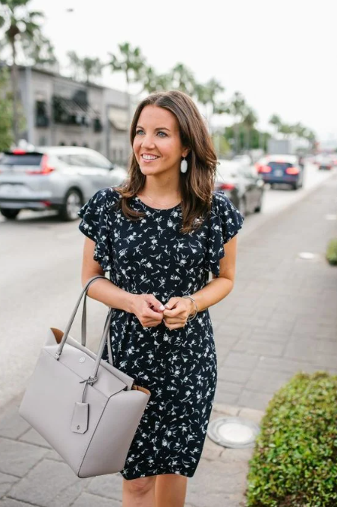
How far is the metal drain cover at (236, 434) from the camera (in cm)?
345.7
